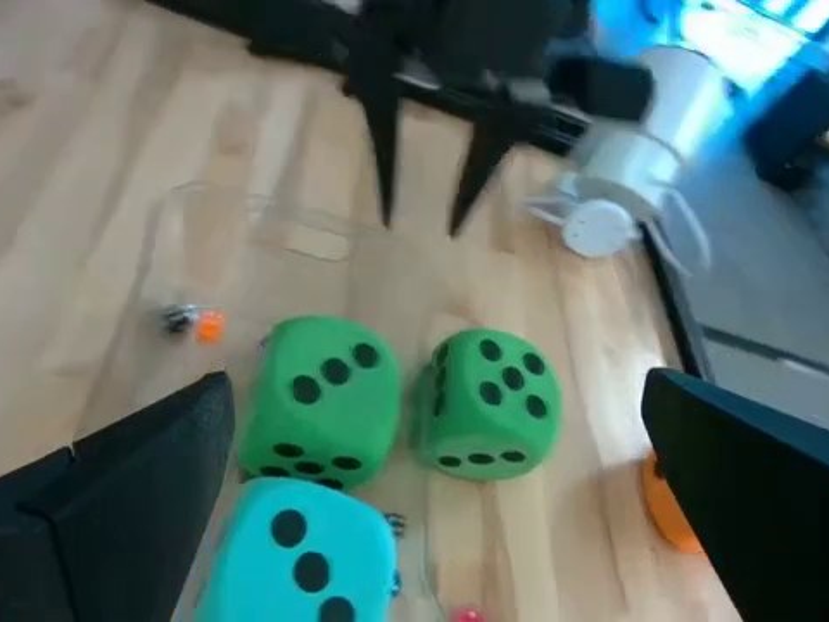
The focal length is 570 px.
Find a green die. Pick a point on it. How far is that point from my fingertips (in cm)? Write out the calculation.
Where the fingertips would meet: pixel (453, 407), depth ≈ 10.9 cm
Green die: pixel (325, 408), depth ≈ 29.5 cm
Ahead = object depth − fingertip depth = 29.5 − 10.9 = 18.6 cm
Right of the fingertips ≈ -4.9 cm
Down from the fingertips ≈ 3.2 cm
Total distance = √(ahead² + right² + down²) = √(18.6² + (-4.9)² + 3.2²) = 19.5 cm
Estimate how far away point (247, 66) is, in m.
0.578
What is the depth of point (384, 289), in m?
0.473
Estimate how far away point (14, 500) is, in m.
0.062
